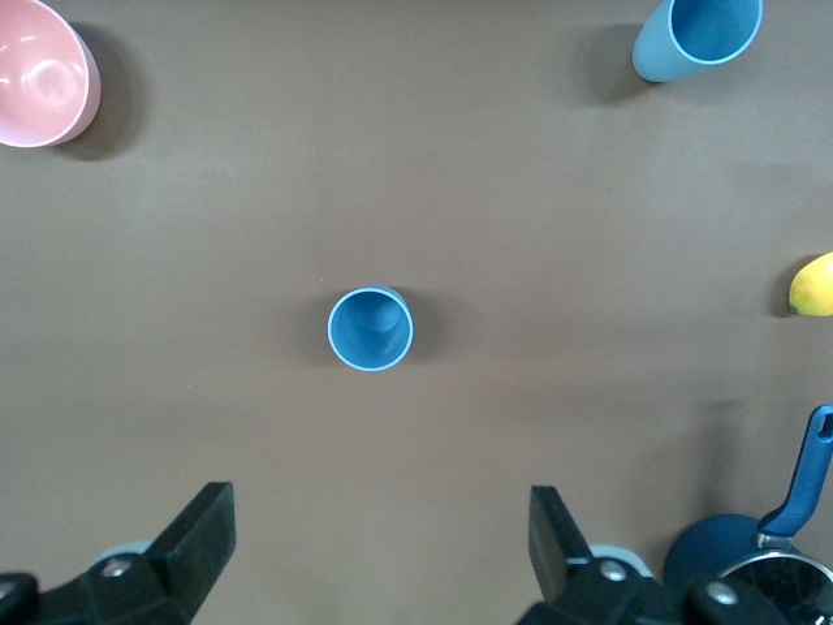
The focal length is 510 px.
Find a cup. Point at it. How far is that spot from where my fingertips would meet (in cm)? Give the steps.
Where the fingertips would meet: pixel (386, 498), depth ≈ 16.4 cm
Cup: pixel (690, 38), depth ≈ 50.0 cm
Ahead = object depth − fingertip depth = 50.0 − 16.4 = 33.6 cm
Right of the fingertips ≈ 28.2 cm
Down from the fingertips ≈ -33.6 cm
Distance = √(ahead² + right² + down²) = √(33.6² + 28.2² + (-33.6)²) = 55.3 cm
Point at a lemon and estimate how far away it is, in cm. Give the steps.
Location: (811, 289)
Edges: (810, 262), (810, 315)
Apparent span = 315 − 262 = 53 px
Real span ≈ 5.7 cm
Depth = focal length × real span / apparent span = 510 × 5.7 / 53 = 54.8 cm
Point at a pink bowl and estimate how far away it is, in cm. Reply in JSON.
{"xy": [50, 83], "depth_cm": 51.1}
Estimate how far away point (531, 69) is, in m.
0.52
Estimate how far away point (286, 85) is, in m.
0.52
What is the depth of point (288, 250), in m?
0.56
